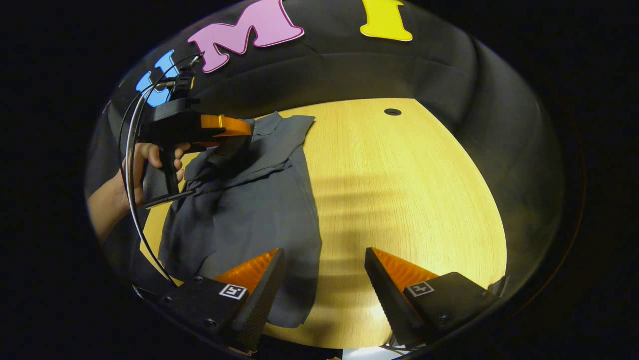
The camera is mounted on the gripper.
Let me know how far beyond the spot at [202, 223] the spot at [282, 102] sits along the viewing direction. Approximately 24.7 centimetres
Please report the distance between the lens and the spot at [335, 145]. Approximately 36.6 centimetres
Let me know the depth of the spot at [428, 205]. Approximately 22.0 centimetres
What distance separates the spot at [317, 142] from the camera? Approximately 38.9 centimetres
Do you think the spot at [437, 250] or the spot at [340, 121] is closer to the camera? The spot at [437, 250]
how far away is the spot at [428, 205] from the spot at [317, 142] Approximately 29.8 centimetres
